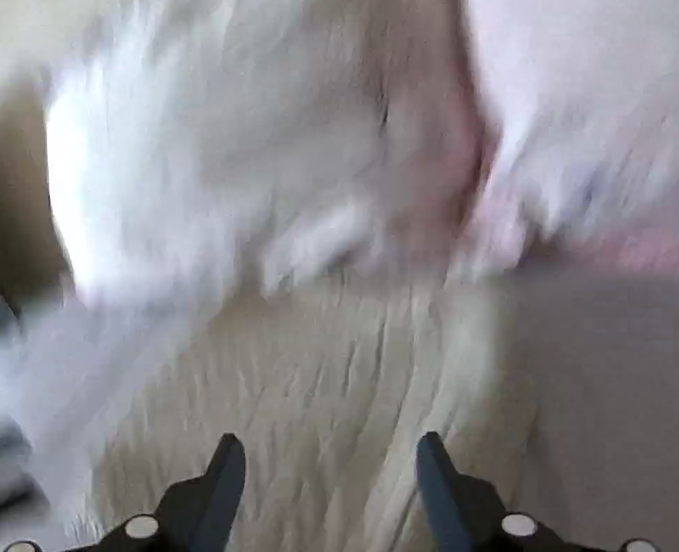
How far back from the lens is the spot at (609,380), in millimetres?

~223 mm

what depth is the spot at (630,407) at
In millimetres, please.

~202 mm

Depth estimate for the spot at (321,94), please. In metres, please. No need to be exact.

~0.35 m

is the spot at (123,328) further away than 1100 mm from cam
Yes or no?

no

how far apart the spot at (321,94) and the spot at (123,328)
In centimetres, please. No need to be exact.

~36 cm

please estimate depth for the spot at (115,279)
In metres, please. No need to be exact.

~0.51 m

